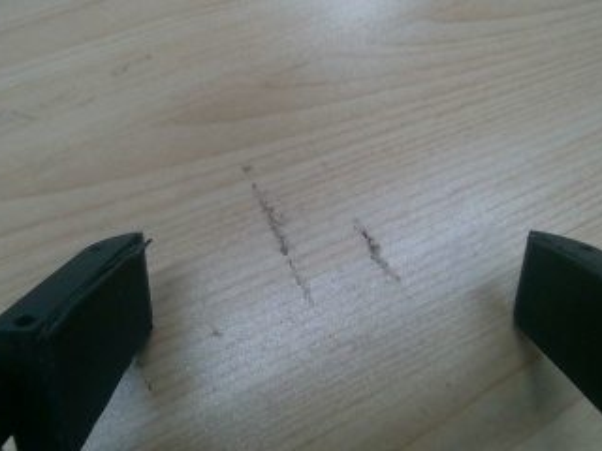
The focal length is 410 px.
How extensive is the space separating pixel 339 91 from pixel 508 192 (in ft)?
0.19

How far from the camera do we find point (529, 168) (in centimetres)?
11.9

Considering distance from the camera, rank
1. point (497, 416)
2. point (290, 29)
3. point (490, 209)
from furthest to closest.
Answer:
point (290, 29) → point (490, 209) → point (497, 416)

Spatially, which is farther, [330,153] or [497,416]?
[330,153]

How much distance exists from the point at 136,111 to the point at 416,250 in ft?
0.31

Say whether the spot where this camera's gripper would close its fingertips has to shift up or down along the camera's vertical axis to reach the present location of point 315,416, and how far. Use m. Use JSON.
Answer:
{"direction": "down", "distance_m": 0.035}

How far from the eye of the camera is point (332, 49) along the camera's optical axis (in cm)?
13.7

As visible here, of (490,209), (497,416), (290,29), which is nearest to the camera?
(497,416)

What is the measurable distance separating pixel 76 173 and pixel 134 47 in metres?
0.05

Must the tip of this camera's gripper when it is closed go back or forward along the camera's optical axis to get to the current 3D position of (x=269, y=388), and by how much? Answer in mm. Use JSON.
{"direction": "back", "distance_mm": 20}

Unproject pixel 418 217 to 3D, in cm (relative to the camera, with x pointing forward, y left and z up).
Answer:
(11.2, -3.2, 0.2)

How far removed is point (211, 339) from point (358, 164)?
0.206 ft

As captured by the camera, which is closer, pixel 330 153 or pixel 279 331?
pixel 279 331

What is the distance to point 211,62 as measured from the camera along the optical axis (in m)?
0.14

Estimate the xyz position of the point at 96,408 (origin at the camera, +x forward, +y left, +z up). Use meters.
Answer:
(0.068, 0.035, -0.031)

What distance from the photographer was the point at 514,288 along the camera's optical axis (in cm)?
10.4

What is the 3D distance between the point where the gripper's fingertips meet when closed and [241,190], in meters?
0.03

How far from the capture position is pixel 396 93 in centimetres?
13.0

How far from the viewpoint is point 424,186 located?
4.57 inches

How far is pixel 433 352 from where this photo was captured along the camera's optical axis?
0.10 metres

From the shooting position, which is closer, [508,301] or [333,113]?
[508,301]

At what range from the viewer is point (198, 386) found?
0.308 ft

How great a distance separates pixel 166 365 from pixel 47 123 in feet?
0.28

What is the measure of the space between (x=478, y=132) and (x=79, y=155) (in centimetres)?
12.0

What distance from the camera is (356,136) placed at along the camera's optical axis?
0.403 feet

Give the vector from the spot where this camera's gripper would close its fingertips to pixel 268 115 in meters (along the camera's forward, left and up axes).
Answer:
(0.012, 0.016, 0.041)

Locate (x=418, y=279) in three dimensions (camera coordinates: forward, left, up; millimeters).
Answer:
(105, -30, -14)
